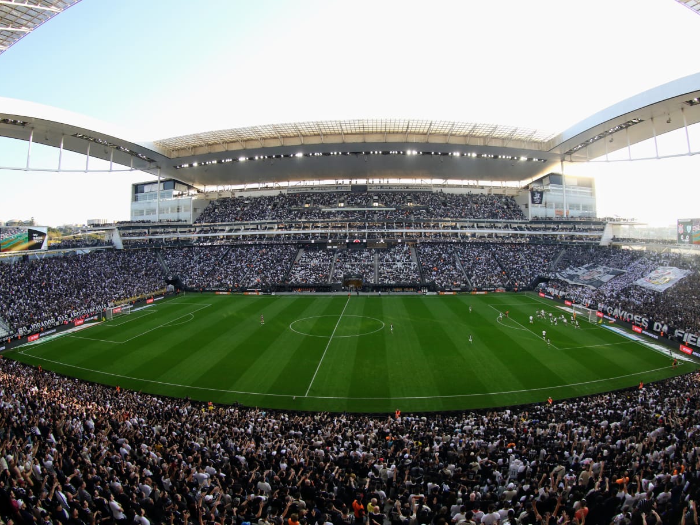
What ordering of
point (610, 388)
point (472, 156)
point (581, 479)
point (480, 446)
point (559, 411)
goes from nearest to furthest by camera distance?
1. point (581, 479)
2. point (480, 446)
3. point (559, 411)
4. point (610, 388)
5. point (472, 156)

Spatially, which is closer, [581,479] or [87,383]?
[581,479]

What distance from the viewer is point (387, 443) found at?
12.3 metres

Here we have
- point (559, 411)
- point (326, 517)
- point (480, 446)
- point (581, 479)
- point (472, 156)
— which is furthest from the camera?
point (472, 156)

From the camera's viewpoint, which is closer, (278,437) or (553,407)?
(278,437)

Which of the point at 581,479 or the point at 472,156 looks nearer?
the point at 581,479

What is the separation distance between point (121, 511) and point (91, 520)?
2.00 feet

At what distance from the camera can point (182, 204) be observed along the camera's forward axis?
6553cm

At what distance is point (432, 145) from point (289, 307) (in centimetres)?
3045

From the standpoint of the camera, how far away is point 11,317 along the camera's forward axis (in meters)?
31.5

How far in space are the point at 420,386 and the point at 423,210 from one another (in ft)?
146

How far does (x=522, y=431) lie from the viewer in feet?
42.3

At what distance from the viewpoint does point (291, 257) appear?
5540 cm

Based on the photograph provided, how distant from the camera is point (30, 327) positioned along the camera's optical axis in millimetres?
30575

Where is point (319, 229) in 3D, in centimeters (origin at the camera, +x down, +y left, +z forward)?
(-556, 494, 5878)

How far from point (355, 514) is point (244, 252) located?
5389 centimetres

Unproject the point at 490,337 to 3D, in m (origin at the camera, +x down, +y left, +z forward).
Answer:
(5.90, -11.10, 27.55)

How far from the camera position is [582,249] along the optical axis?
171 ft

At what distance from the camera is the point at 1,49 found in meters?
20.4

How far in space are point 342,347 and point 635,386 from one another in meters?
17.6

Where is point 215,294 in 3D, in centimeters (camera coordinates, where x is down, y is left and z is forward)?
(424, 1803, 4830)

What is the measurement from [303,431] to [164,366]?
14.1 metres

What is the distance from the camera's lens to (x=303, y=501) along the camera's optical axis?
7.51m
